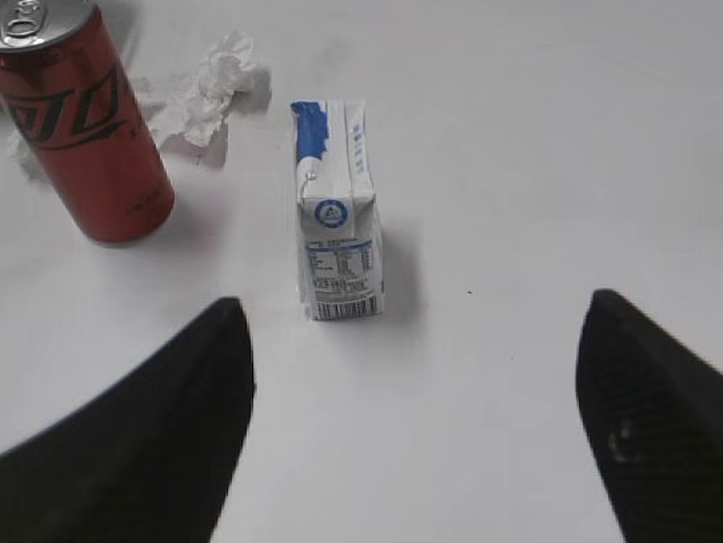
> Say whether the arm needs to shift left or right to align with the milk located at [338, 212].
left
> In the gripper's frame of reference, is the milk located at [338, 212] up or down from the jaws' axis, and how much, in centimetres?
down: 4.4
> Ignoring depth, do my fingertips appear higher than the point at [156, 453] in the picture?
yes
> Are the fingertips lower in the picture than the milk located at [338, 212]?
yes
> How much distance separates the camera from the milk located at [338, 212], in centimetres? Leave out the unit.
28.3
